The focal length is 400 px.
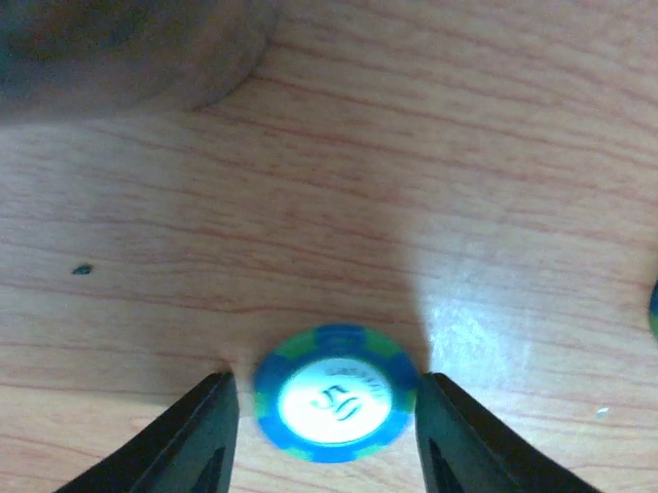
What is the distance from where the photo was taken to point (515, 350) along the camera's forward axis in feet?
0.318

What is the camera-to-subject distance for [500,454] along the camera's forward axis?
0.056m

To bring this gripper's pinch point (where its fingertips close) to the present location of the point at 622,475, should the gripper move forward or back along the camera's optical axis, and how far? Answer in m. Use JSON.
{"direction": "forward", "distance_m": 0.020}

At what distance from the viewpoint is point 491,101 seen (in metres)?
0.075

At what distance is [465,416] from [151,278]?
6.6 cm

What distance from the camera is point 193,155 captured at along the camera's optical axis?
0.076m

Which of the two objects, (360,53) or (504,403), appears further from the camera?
(504,403)

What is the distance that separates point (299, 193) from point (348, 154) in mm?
12

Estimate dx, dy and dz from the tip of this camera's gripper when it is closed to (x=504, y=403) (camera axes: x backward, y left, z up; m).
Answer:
(-0.008, -0.045, -0.005)

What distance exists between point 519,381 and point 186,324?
0.270 ft

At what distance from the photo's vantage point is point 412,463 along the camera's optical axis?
0.357 feet

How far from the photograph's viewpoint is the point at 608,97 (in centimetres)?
7.6

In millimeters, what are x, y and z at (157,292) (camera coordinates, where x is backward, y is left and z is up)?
(-86, 36, -9)

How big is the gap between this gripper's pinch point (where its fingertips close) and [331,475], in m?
0.030

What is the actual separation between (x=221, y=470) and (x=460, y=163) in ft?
0.255

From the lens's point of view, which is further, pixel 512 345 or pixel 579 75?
pixel 512 345

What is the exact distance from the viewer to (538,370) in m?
0.100

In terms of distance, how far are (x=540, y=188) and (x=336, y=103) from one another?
45 millimetres

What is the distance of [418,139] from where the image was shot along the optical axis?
3.03 inches

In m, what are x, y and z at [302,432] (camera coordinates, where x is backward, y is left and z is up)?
(-0.093, 0.005, -0.043)

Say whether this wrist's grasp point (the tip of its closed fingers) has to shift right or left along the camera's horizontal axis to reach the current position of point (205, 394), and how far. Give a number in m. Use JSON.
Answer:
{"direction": "left", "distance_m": 0.024}

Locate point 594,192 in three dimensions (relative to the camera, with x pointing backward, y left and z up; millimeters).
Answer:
(-83, -56, 12)

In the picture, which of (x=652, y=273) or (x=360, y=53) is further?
(x=652, y=273)

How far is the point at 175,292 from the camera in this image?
8.6 cm
